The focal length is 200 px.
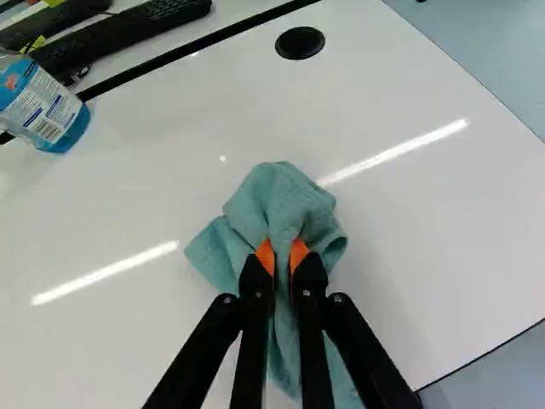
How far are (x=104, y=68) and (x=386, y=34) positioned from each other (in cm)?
55.2

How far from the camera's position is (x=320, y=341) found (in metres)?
0.099

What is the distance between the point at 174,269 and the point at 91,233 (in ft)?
0.477

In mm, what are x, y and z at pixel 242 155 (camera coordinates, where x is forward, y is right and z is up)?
(299, -56, 83)

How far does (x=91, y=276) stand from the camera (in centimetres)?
26.2

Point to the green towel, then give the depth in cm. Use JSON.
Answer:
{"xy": [282, 192], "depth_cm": 16.7}

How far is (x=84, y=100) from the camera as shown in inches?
15.29

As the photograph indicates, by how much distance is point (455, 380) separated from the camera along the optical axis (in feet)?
0.601

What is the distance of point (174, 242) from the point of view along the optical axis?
10.41 inches

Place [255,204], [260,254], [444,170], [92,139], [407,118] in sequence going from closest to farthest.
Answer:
[260,254] < [255,204] < [444,170] < [407,118] < [92,139]

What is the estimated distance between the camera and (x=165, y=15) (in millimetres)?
401

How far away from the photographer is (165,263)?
25.6 cm

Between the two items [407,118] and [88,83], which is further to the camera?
[88,83]

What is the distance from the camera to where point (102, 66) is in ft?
1.346

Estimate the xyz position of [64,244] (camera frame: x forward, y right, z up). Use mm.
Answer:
(284, -311, -47)

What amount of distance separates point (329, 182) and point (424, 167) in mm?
122

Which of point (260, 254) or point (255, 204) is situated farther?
point (255, 204)

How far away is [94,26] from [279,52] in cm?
41.8
